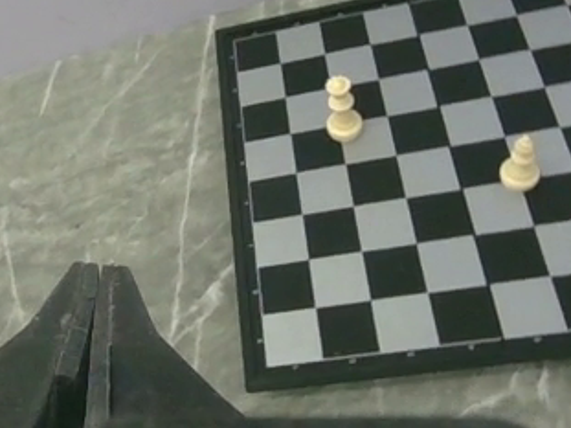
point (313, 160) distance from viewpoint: 59.9 cm
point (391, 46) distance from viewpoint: 64.0 cm
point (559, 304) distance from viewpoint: 52.4 cm
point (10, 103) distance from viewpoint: 70.2 cm
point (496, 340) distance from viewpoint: 51.7 cm
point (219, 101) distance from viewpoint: 66.7 cm
